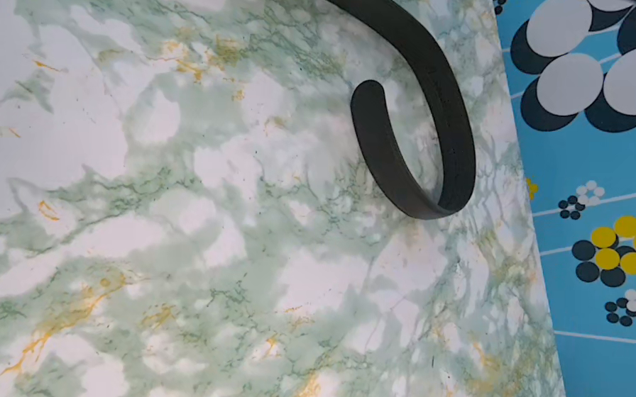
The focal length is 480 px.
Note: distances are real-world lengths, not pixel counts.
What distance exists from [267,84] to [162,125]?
0.341 feet

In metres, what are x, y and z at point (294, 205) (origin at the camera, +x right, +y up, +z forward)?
(-0.021, -0.006, 0.365)

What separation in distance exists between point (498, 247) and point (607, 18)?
318 mm

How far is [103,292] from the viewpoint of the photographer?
0.767ft

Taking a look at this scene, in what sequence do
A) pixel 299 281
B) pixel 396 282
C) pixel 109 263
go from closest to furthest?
pixel 109 263
pixel 299 281
pixel 396 282

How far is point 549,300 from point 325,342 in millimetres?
519

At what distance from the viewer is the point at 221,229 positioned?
1.003 ft

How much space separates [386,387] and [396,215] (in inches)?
5.88

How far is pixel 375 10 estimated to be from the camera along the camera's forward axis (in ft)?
1.543

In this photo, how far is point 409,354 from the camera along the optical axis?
0.447m

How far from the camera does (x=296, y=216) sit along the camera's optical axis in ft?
1.197

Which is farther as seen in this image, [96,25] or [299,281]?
[299,281]

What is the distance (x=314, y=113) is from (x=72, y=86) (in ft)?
0.664

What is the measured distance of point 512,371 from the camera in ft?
2.006

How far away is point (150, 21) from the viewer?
0.962 feet

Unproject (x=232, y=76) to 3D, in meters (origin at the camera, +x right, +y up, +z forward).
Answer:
(-0.062, 0.079, 0.339)

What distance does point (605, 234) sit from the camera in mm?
730

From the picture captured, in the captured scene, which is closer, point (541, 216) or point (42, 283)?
point (42, 283)

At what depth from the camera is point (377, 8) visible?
0.466m

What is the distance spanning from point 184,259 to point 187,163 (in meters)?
0.058

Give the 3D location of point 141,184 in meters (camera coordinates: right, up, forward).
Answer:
(-0.103, 0.008, 0.265)

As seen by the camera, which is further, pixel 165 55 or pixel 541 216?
pixel 541 216

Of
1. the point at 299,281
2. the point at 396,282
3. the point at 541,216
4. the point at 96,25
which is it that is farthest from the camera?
the point at 541,216
